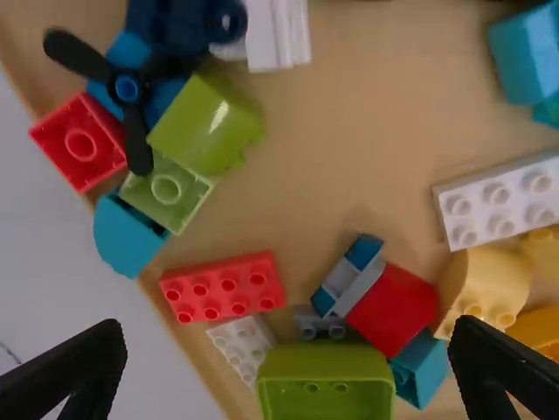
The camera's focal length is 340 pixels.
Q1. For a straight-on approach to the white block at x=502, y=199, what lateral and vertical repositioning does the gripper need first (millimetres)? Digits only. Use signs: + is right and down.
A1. 98, -10

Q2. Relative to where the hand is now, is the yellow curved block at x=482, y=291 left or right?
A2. right

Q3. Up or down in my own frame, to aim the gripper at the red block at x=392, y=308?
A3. down

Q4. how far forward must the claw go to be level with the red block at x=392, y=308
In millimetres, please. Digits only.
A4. 57

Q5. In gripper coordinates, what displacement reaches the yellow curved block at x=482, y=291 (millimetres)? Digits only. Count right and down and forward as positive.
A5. 94, 33, 59

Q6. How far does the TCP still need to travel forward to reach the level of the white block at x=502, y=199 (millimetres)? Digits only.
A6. 71

